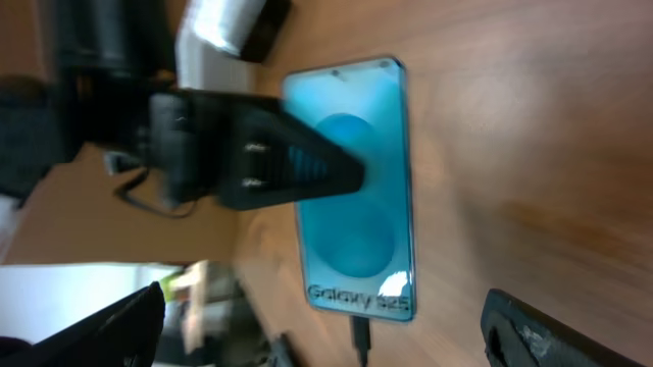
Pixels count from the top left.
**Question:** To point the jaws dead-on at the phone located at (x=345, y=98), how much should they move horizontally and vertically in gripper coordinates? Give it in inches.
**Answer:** 0.4 in to the right, then 1.6 in up

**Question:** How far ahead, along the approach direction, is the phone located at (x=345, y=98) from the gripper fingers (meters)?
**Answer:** 0.101 m

